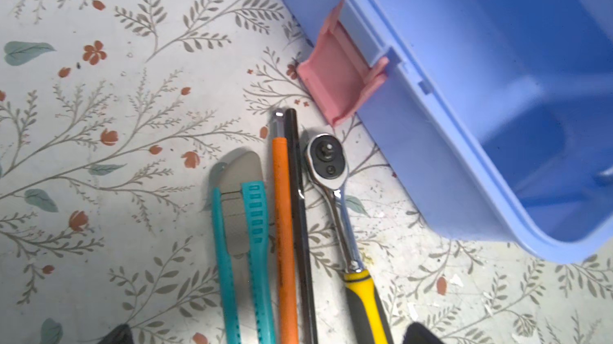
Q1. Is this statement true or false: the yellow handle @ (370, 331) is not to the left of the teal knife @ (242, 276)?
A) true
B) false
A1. A

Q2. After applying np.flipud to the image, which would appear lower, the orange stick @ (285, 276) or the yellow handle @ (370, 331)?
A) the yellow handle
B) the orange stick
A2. B

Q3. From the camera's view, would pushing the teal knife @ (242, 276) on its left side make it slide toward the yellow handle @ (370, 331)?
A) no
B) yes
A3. B

